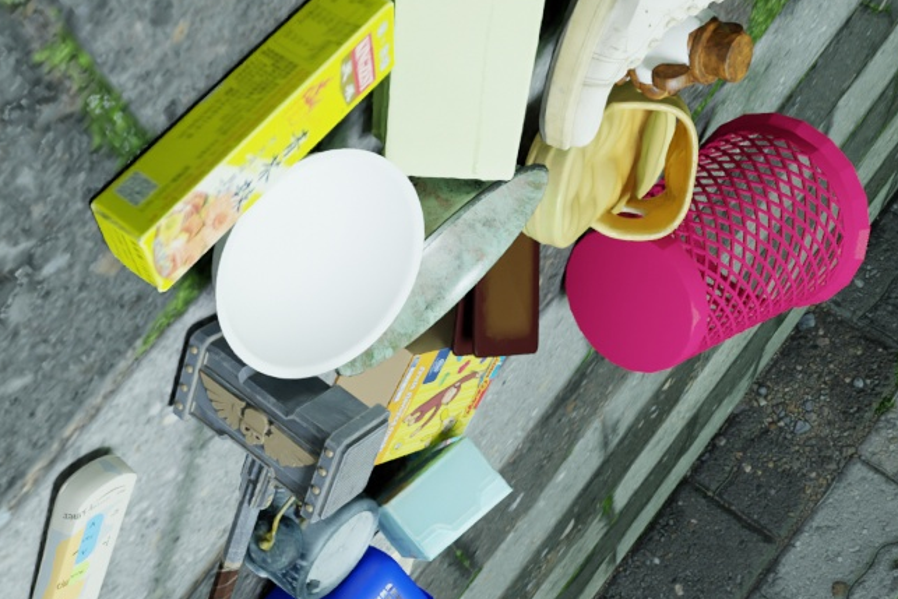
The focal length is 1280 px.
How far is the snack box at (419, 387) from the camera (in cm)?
83.2
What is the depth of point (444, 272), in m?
0.67
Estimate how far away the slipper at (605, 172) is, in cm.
86.1
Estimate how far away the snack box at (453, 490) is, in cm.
92.4
